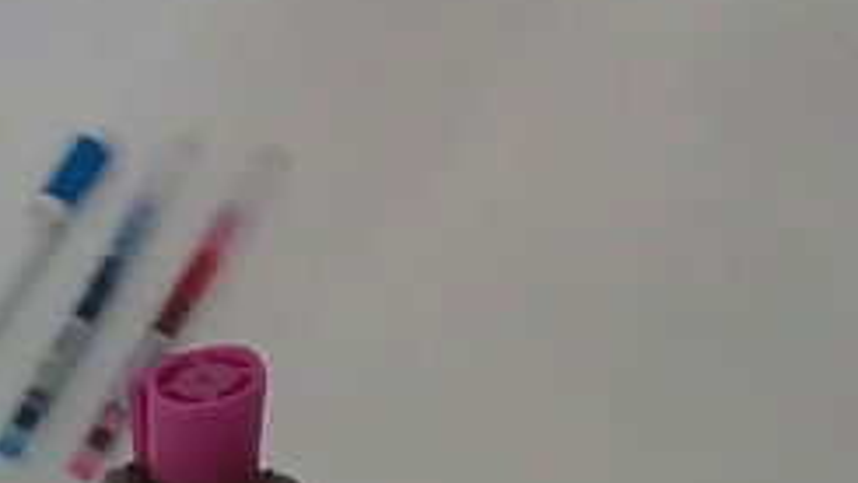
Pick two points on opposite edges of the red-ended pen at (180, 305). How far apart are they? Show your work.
Physical span ≈ 14.5 cm
Edges: (76, 473), (276, 152)
Span in the image = √((276 - 76)² + (473 - 152)²) = 378 px
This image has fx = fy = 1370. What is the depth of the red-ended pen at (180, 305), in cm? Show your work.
Distance from the camera = focal length · physical span / span in the image = 1370 · 14.5 / 378 = 52.6 cm
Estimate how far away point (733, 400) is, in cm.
38.9
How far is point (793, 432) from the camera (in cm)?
37.7
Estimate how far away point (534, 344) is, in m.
0.428
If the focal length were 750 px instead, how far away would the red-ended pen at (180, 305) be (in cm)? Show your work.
Distance from the camera = focal length · physical span / span in the image = 750 · 14.5 / 378 = 28.8 cm
